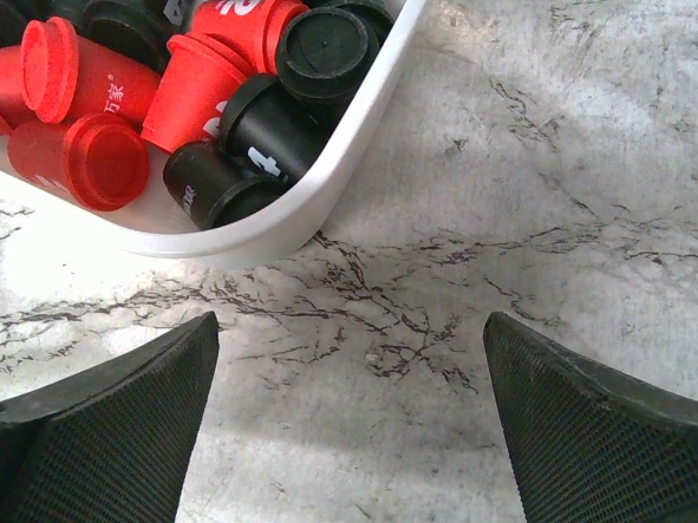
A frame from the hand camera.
- Range to the point at (241, 289) (cm)? Answer in a sentence.
- The point at (241, 289) sits about 18.4 cm away.
- Guess how far the point at (599, 222) is from the lens. Report lengths in cm. Tell me briefly.
- Maybe 18.2 cm.
- distance from camera to the point at (638, 116) (cm)? Answer in a sentence.
- The depth is 19.3 cm.
